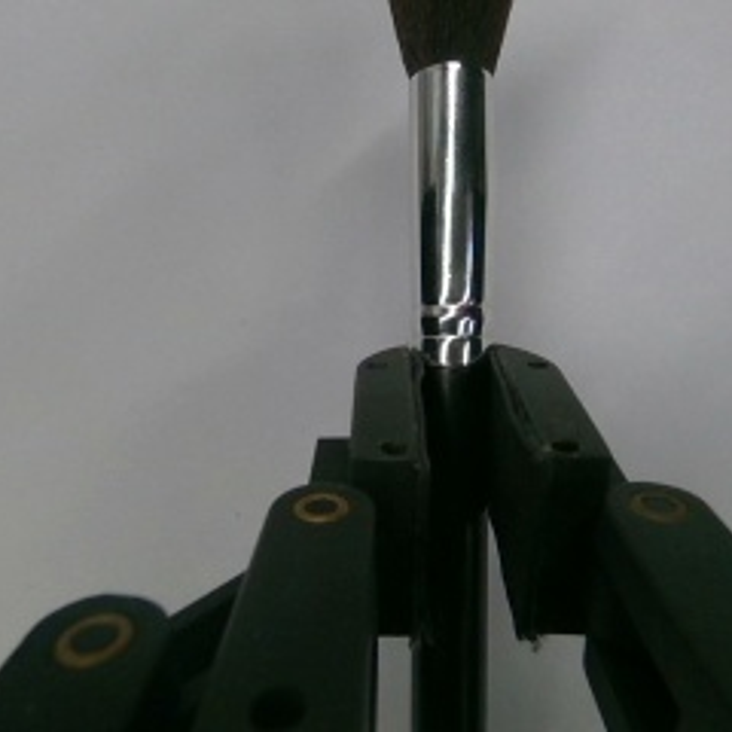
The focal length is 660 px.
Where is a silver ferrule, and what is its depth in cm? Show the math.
Location: (449, 83)
Endpoints: (451, 62), (451, 364)
Apparent span = 364 - 62 = 302 px
True span ≈ 4.1 cm
Depth = focal length × true span / apparent span = 660 × 4.1 / 302 = 9.0 cm
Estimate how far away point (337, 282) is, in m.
0.145
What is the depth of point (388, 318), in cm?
14.2
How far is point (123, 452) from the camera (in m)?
0.142
